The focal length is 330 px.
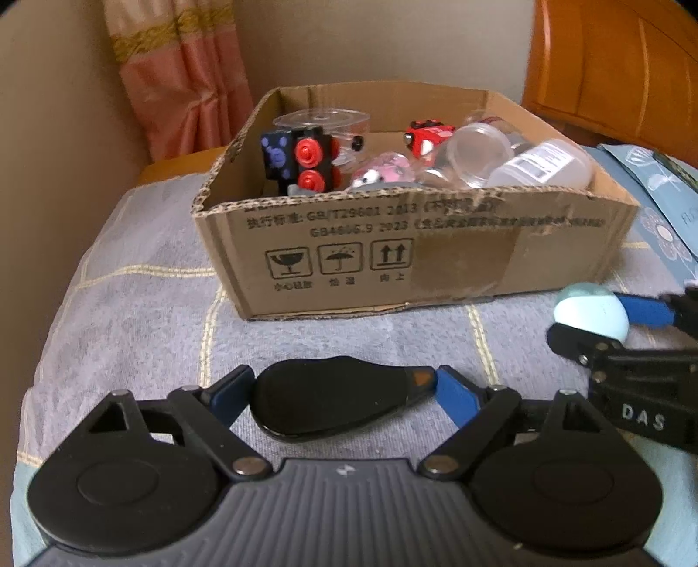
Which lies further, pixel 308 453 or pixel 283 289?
pixel 283 289

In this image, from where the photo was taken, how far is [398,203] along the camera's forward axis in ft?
0.42

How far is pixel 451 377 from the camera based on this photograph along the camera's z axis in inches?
4.87

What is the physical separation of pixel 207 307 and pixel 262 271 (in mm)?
60

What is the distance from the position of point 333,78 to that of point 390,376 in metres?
0.83

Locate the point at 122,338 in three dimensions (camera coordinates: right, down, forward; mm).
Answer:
(-141, 28, 170)

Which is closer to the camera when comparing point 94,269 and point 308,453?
point 308,453

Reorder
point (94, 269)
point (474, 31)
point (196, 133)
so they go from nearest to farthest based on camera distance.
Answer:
1. point (94, 269)
2. point (196, 133)
3. point (474, 31)

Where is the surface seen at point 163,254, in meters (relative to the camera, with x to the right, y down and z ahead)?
(-0.137, -0.030, 0.217)

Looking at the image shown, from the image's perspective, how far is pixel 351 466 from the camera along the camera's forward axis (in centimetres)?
6.1

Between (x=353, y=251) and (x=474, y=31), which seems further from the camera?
(x=474, y=31)

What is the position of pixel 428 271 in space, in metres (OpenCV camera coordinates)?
(0.042, -0.011, 0.160)

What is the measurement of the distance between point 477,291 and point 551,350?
0.06 meters

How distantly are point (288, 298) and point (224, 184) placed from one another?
0.227 feet

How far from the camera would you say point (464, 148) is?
0.693 ft

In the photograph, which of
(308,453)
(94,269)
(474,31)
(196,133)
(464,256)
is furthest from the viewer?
(474,31)

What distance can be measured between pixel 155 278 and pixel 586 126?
35.44 inches

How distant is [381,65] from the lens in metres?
0.68

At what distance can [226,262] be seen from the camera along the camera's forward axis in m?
0.14

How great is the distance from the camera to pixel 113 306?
0.608ft

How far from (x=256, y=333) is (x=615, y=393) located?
0.571 feet

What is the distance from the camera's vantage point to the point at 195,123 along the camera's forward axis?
49.9 centimetres

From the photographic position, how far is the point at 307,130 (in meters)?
0.19
